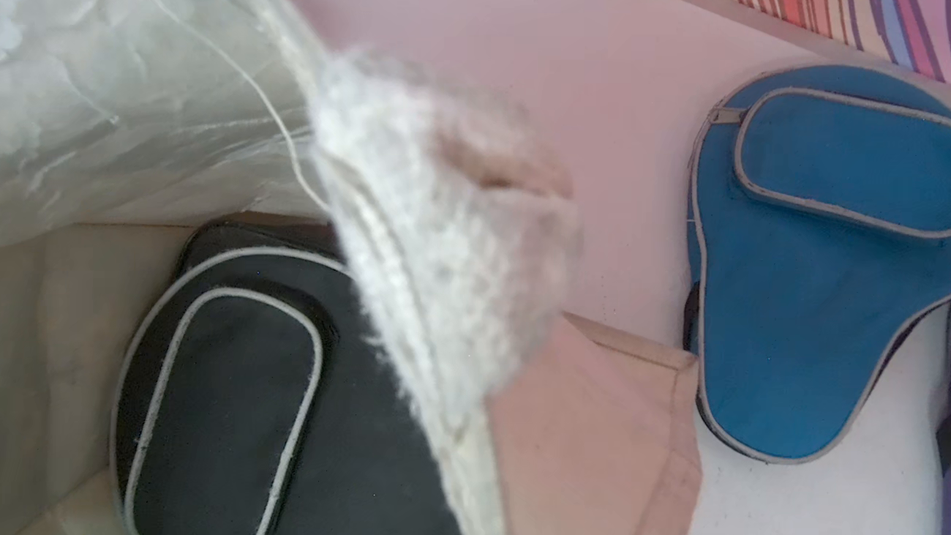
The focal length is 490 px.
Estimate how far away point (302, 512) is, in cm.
25.9
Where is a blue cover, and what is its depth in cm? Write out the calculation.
Pixel: (840, 267)
Opposite edges: (845, 430), (848, 64)
Size in pixels = sqrt((848 - 845)^2 + (430 - 64)^2) = 366 px
True size ≈ 26.0 cm
Distance from the camera = focal length * true size / size in pixels = 490 * 26.0 / 366 = 34.8 cm
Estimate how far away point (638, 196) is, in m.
0.395
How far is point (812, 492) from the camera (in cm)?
31.8
